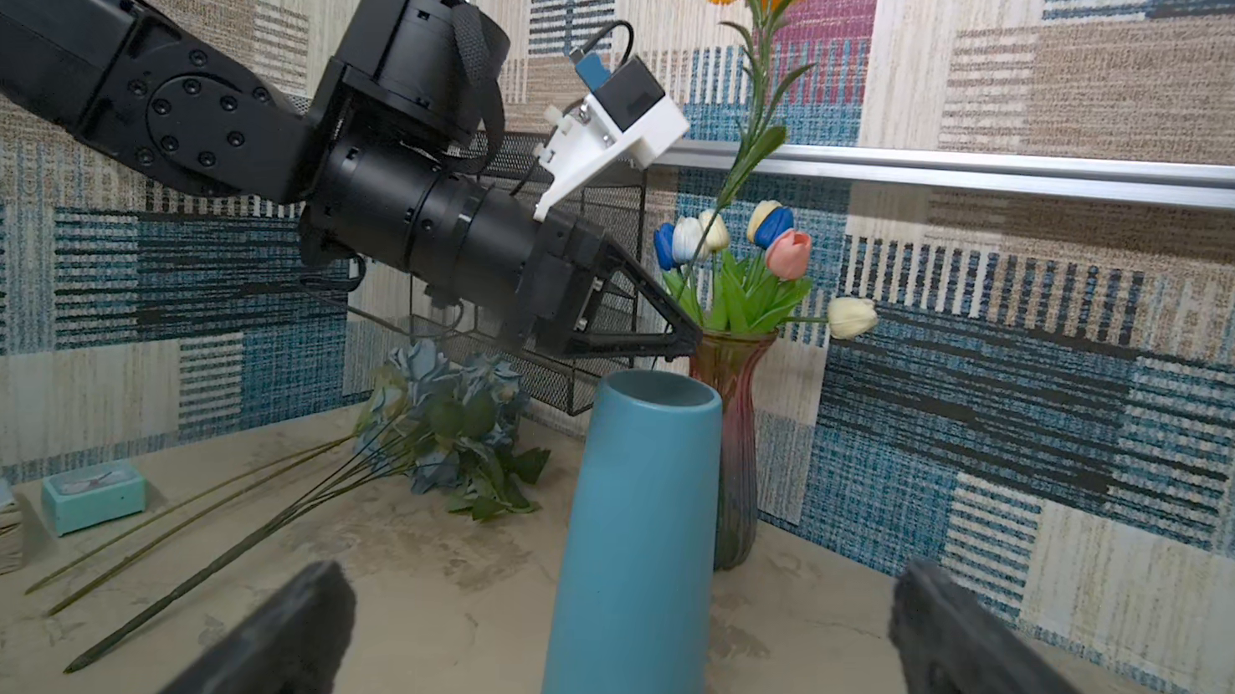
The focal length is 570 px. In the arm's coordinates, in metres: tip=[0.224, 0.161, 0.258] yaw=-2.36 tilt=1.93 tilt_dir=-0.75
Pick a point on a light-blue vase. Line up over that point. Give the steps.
Light-blue vase: pixel (635, 568)
Where the gripper would land: below the image
Offset right in the image: about 0.023 m
Offset up in the image: about 0.192 m
Image right, in the arm's axes = (cos(yaw), sin(yaw)) = (cos(-2.36), sin(-2.36)) = (-0.710, -0.704)
Image up, in the arm's axes = (-sin(yaw), cos(yaw)) = (0.704, -0.710)
Move = offset right * image right + offset up * image up = 0.023 * (-0.710, -0.704) + 0.192 * (0.704, -0.710) = (0.119, -0.153) m
Goal = tip + move = (0.224, 0.161) + (0.119, -0.153) = (0.343, 0.008) m
Distance to move = sqrt(0.119^2 + (-0.153)^2) = 0.194 m
Lined up to begin with (within 0.02 m)? 0.194 >= 0.02, so no
